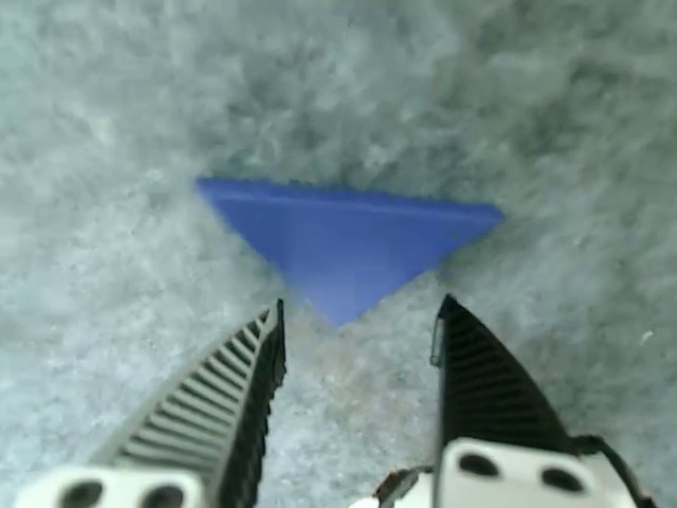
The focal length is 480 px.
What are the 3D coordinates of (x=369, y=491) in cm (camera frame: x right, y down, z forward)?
(1.2, 8.4, 17.1)

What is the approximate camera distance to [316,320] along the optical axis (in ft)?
0.433

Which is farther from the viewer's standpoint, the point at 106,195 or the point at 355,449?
the point at 355,449

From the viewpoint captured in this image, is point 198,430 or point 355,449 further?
point 355,449

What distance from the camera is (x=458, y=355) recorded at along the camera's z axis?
4.07 inches

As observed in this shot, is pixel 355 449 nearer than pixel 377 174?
No

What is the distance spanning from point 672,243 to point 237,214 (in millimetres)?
116

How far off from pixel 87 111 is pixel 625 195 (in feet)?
0.421

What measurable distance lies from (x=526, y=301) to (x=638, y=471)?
0.100m

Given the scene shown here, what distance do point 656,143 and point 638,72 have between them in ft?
0.062

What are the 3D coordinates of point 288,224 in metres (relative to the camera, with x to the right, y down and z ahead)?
(-0.012, -0.007, 0.113)

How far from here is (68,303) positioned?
123mm

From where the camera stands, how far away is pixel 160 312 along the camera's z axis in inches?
4.99

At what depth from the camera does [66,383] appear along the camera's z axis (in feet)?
0.444

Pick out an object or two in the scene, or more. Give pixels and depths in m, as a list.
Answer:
- dark blue triangle (344, 243): 0.115 m

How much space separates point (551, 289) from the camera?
0.439 ft

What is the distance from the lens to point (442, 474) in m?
0.073

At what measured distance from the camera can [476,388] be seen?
0.093 metres
